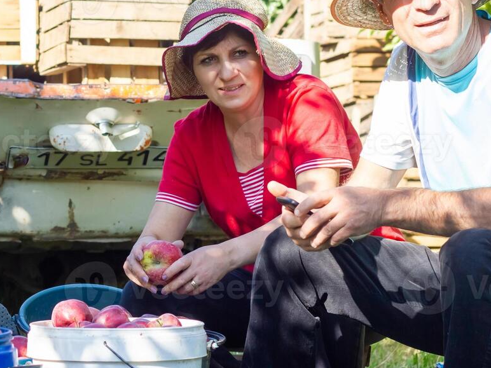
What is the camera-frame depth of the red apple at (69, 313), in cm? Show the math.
Edge pixels: (50, 316), (92, 316)
Physical size across the line of sight ≈ 11.4 cm
Size in the image = 92 - 50 = 42 px
Focal length ≈ 940 px
Distance from the camera = focal length · physical size / size in the image = 940 · 11.4 / 42 = 255.1 cm
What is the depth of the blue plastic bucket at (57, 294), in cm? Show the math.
Edge pixels: (16, 320), (120, 288)
Physical size across the line of sight ≈ 38.5 cm
Size in the image = √((120 - 16)² + (320 - 288)²) = 109 px
Distance from the camera = focal length · physical size / size in the image = 940 · 38.5 / 109 = 332.0 cm
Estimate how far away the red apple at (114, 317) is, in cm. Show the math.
Edge pixels: (96, 316), (130, 316)
Physical size across the line of sight ≈ 9.2 cm
Size in the image = 130 - 96 = 34 px
Distance from the camera = focal length · physical size / size in the image = 940 · 9.2 / 34 = 254.4 cm
